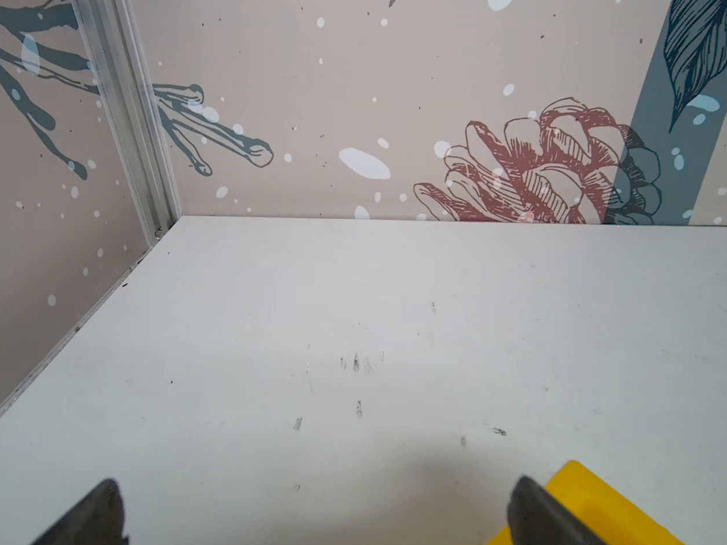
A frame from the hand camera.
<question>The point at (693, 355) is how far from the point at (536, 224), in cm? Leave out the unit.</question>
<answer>18.7</answer>
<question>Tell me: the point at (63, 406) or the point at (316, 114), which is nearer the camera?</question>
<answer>point at (63, 406)</answer>
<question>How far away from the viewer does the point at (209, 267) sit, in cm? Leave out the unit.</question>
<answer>37.9</answer>
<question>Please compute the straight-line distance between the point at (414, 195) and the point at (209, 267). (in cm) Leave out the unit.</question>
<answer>26.0</answer>
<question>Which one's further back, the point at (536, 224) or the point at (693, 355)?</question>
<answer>point at (536, 224)</answer>
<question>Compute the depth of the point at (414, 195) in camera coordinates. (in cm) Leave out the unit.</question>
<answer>49.4</answer>
